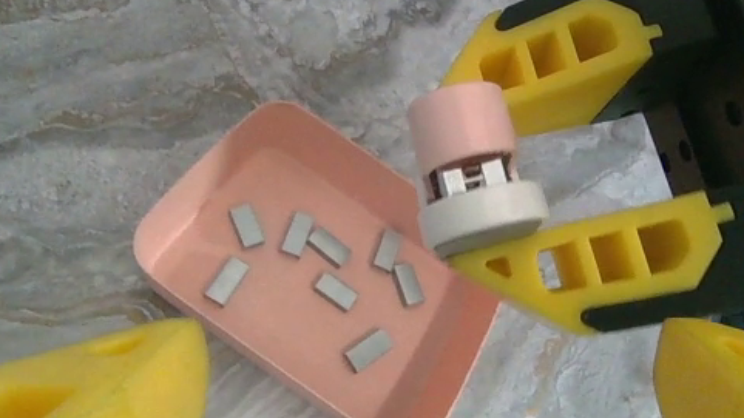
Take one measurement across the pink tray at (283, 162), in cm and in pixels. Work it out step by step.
Physical span ≈ 18.5 cm
Edge pixels: (190, 172), (470, 369)
Span in pixels = √((470 − 190)² + (369 − 172)²) = 342 px
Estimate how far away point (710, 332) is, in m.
0.08
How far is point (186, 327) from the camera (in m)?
0.09
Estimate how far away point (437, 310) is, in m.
0.37
